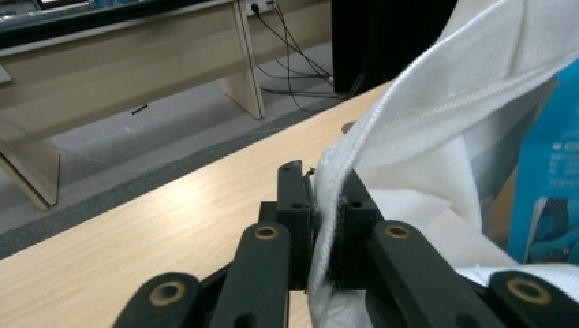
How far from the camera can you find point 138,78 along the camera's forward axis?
1388 millimetres

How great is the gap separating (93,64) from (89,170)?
2.229 ft

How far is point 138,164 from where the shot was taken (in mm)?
1657

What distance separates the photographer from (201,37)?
144.7 cm

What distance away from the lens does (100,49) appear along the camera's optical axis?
124.8 cm

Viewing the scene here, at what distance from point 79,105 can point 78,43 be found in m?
0.273

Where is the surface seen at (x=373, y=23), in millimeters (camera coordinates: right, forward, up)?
(377, 1327, 631)

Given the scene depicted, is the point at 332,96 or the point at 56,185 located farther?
the point at 332,96

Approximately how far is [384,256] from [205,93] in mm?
2404

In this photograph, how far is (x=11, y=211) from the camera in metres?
1.457

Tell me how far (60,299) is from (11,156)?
134.8 centimetres

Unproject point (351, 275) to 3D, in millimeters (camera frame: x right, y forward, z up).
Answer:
(17, 79, -30)

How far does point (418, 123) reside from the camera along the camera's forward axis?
4.50 inches

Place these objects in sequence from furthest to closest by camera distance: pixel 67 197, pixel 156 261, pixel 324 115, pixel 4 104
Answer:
pixel 67 197
pixel 4 104
pixel 324 115
pixel 156 261

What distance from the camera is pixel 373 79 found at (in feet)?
4.917

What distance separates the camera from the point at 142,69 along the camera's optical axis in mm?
1375

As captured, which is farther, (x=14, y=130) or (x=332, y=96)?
(x=332, y=96)

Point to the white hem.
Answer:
(437, 116)
